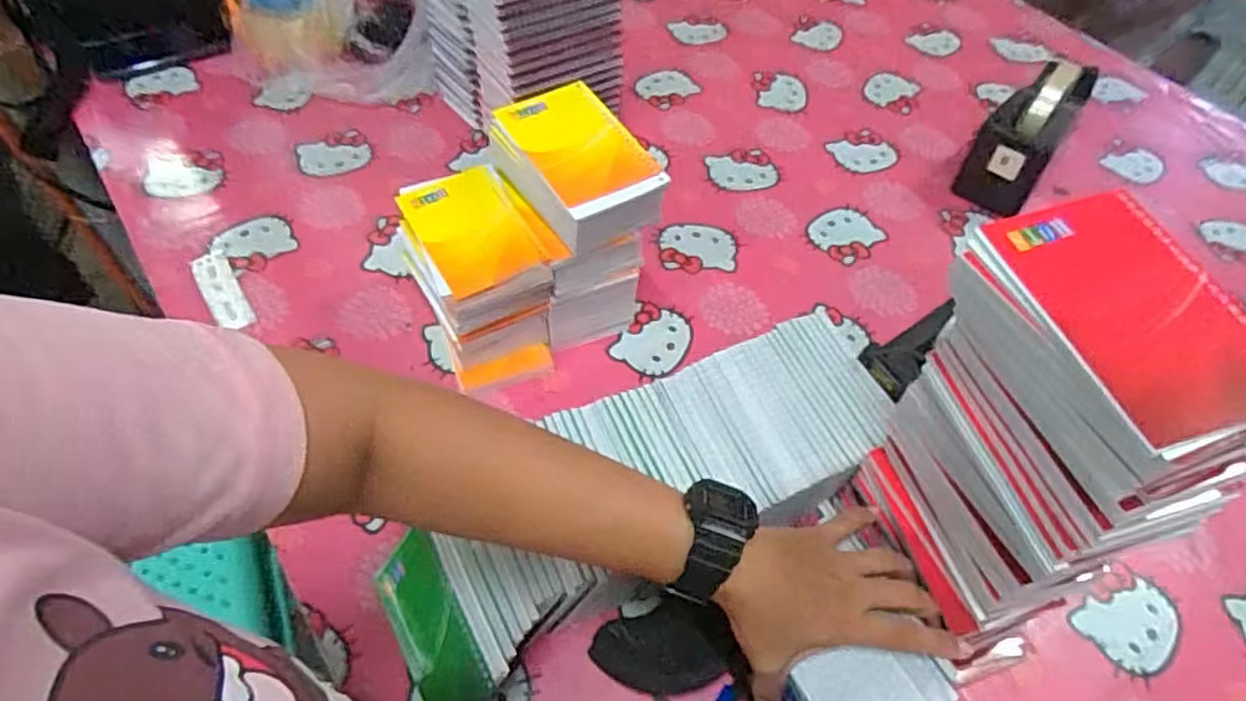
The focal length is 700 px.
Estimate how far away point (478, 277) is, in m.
0.541
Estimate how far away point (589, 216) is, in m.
0.549
